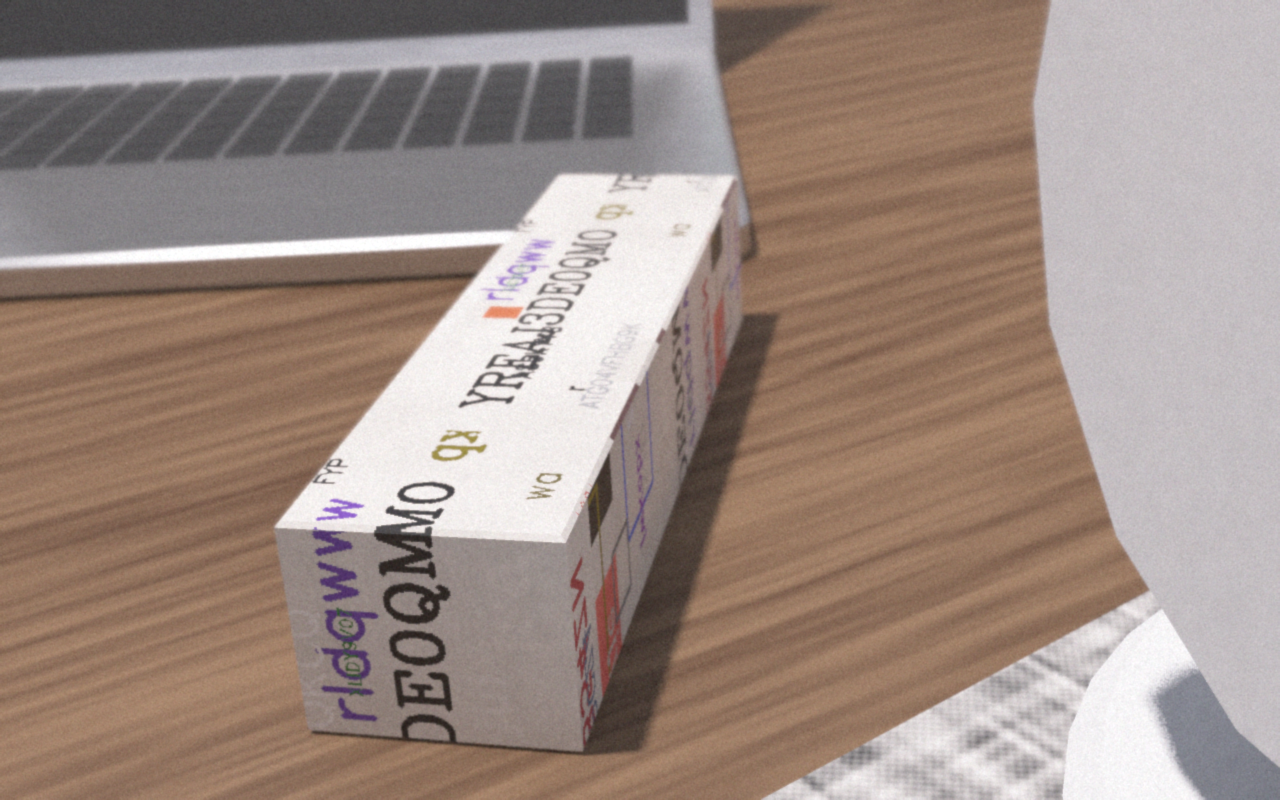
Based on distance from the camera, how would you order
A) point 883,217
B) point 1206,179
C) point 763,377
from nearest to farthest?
point 1206,179
point 763,377
point 883,217

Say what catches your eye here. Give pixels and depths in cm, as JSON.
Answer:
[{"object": "laptop", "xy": [327, 133], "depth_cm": 52.7}]

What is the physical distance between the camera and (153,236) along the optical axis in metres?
0.441

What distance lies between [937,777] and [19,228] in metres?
0.329

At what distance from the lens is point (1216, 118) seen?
136mm

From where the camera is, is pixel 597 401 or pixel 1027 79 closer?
pixel 597 401

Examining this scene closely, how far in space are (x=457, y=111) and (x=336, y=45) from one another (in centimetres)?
10.3

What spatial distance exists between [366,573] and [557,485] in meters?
0.031

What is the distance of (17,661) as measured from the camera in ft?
0.891

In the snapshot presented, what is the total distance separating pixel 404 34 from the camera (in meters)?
0.620

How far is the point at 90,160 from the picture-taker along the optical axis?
51.2 centimetres

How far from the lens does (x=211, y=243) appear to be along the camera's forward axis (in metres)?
0.432

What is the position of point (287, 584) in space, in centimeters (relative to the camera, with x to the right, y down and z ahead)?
(-5.2, 2.7, 23.7)

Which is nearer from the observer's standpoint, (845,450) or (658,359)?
(658,359)

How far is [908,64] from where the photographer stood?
0.627 m

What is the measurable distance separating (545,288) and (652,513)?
0.055 m

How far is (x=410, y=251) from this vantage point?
16.84 inches

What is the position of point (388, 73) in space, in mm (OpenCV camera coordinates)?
(-94, -122, 603)
